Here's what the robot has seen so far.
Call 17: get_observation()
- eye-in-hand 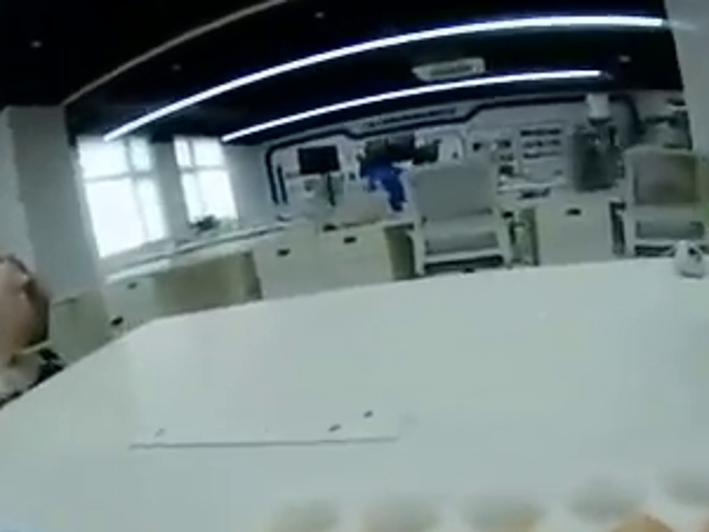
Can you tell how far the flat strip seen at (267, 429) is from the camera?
1.4 ft
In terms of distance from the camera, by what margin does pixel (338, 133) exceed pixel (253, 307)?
18.4 ft
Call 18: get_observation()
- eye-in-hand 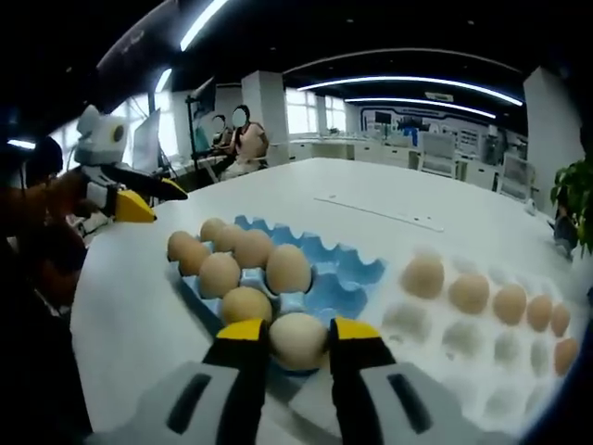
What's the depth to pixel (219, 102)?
12.4 ft
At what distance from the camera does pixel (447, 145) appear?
5.3 ft
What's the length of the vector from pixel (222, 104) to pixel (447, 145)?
15.7 ft
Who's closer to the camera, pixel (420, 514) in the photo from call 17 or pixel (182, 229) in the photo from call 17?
pixel (420, 514) in the photo from call 17
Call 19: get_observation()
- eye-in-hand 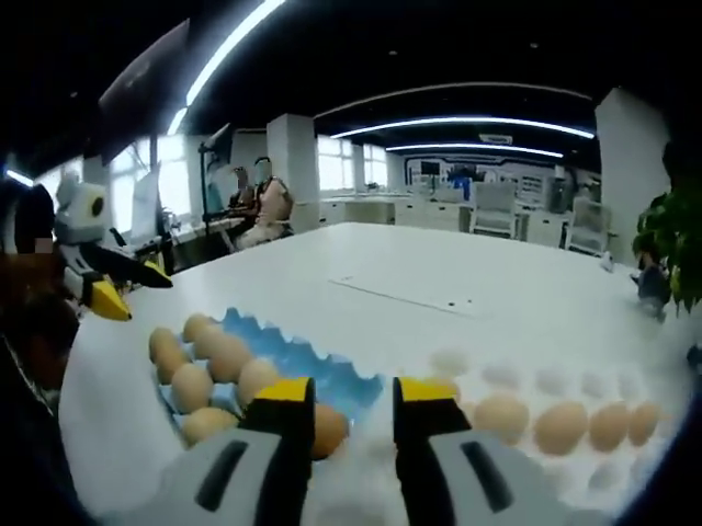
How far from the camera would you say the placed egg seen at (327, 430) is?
0.4 ft
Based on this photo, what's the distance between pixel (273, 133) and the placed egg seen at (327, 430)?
16.1 ft
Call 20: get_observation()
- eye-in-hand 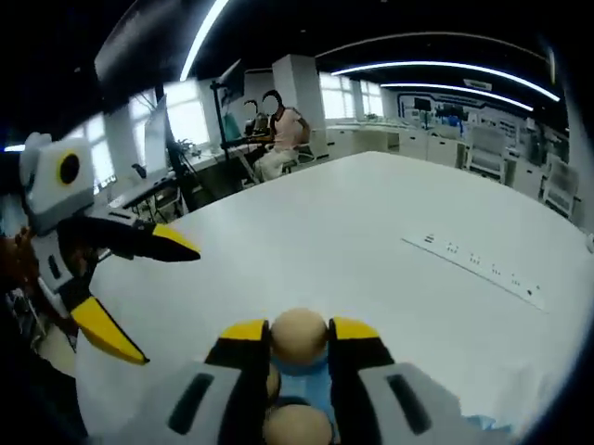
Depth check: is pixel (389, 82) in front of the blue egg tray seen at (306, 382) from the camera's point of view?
nope
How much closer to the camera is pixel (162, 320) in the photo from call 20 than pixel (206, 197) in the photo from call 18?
1.2 ft
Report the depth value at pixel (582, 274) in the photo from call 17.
2.6 ft
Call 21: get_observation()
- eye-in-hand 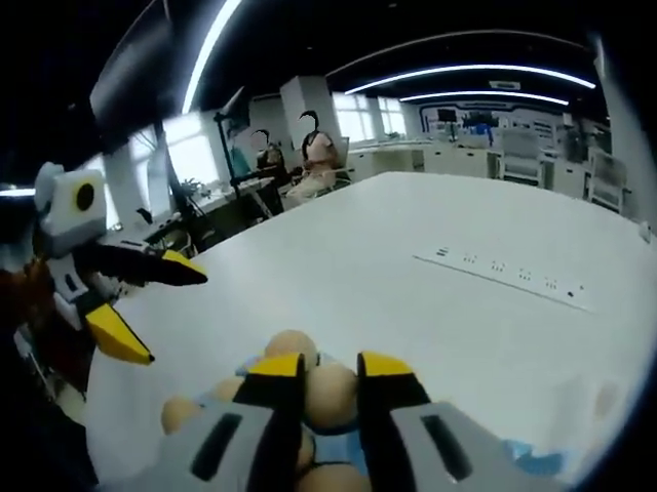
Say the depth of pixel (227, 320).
0.8 ft
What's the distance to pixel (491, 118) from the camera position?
10.2 ft
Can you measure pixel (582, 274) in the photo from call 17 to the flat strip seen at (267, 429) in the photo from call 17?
2.0 ft
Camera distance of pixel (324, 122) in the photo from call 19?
14.7 ft
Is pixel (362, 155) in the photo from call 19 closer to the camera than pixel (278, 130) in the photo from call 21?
nope
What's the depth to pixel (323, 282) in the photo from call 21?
0.9 ft
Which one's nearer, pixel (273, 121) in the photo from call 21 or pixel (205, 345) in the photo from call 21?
pixel (205, 345) in the photo from call 21
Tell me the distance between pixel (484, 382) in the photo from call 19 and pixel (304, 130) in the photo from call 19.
16.0 ft
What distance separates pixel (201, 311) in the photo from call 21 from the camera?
0.9 ft
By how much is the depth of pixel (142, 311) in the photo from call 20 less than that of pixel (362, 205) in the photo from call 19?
10.4 ft
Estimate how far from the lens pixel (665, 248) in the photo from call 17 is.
7.1 ft
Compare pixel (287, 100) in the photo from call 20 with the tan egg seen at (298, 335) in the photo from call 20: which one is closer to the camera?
the tan egg seen at (298, 335) in the photo from call 20
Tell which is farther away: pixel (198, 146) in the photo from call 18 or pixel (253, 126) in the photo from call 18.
pixel (253, 126) in the photo from call 18
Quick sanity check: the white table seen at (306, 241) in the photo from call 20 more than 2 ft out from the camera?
nope
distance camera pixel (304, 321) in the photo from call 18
0.4 ft
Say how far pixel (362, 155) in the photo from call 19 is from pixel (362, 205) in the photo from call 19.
11.5 ft
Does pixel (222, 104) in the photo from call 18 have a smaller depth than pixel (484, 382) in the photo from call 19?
nope
